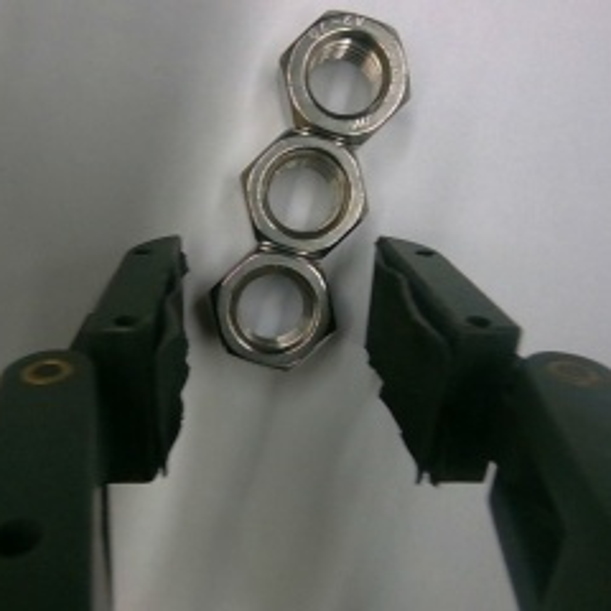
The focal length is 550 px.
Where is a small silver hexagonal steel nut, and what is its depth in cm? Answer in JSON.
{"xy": [347, 36], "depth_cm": 9.7}
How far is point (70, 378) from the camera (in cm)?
7.0
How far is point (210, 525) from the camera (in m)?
0.11
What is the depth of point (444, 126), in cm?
10.4
